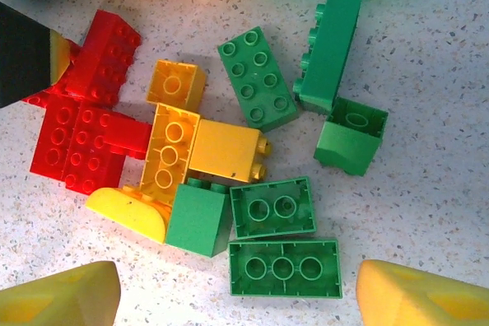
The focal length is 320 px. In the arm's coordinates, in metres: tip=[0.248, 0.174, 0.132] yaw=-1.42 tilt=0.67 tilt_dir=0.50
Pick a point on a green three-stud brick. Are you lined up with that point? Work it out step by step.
Green three-stud brick: pixel (285, 267)
Going straight down, the gripper lands at: (281, 243)
Gap right in the picture ~ 0.001 m
Gap up in the picture ~ -0.013 m
Picture right, in the arm's axes = (cos(yaw), sin(yaw)) = (cos(-1.42), sin(-1.42)) = (0.150, -0.989)
Picture up, in the arm's axes = (-sin(yaw), cos(yaw)) = (0.989, 0.150)
Move = gap right * picture right + gap up * picture up = 0.001 * (0.150, -0.989) + (-0.013) * (0.989, 0.150) = (-0.013, -0.003) m
New position = tip + move = (0.248, 0.174) + (-0.013, -0.003) = (0.235, 0.171) m
Length of the move = sqrt((-0.013)**2 + (-0.003)**2) = 0.013 m
Lined up (within 0.02 m)? 0.013 < 0.02, so yes
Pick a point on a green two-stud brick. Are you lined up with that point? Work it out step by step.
Green two-stud brick: pixel (272, 207)
Going straight down, the gripper lands at: (281, 243)
Gap right in the picture ~ -0.005 m
Gap up in the picture ~ 0.022 m
Picture right, in the arm's axes = (cos(yaw), sin(yaw)) = (cos(-1.42), sin(-1.42)) = (0.150, -0.989)
Picture up, in the arm's axes = (-sin(yaw), cos(yaw)) = (0.989, 0.150)
Move = gap right * picture right + gap up * picture up = -0.005 * (0.150, -0.989) + 0.022 * (0.989, 0.150) = (0.021, 0.008) m
New position = tip + move = (0.248, 0.174) + (0.021, 0.008) = (0.269, 0.182) m
Length of the move = sqrt(0.021**2 + 0.008**2) = 0.022 m
Lined up (within 0.02 m)? 0.022 >= 0.02, so no
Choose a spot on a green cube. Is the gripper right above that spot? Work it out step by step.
Green cube: pixel (198, 218)
Going straight down, the gripper lands at: (281, 243)
Gap right in the picture ~ -0.047 m
Gap up in the picture ~ 0.015 m
Picture right, in the arm's axes = (cos(yaw), sin(yaw)) = (cos(-1.42), sin(-1.42)) = (0.150, -0.989)
Picture up, in the arm's axes = (-sin(yaw), cos(yaw)) = (0.989, 0.150)
Move = gap right * picture right + gap up * picture up = -0.047 * (0.150, -0.989) + 0.015 * (0.989, 0.150) = (0.008, 0.049) m
New position = tip + move = (0.248, 0.174) + (0.008, 0.049) = (0.256, 0.223) m
Length of the move = sqrt(0.008**2 + 0.049**2) = 0.050 m
Lined up (within 0.02 m)? 0.050 >= 0.02, so no
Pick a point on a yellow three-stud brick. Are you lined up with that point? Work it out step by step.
Yellow three-stud brick: pixel (169, 155)
Going straight down, the gripper lands at: (281, 243)
Gap right in the picture ~ -0.071 m
Gap up in the picture ~ 0.056 m
Picture right, in the arm's axes = (cos(yaw), sin(yaw)) = (cos(-1.42), sin(-1.42)) = (0.150, -0.989)
Picture up, in the arm's axes = (-sin(yaw), cos(yaw)) = (0.989, 0.150)
Move = gap right * picture right + gap up * picture up = -0.071 * (0.150, -0.989) + 0.056 * (0.989, 0.150) = (0.045, 0.079) m
New position = tip + move = (0.248, 0.174) + (0.045, 0.079) = (0.293, 0.253) m
Length of the move = sqrt(0.045**2 + 0.079**2) = 0.091 m
Lined up (within 0.02 m)? 0.091 >= 0.02, so no
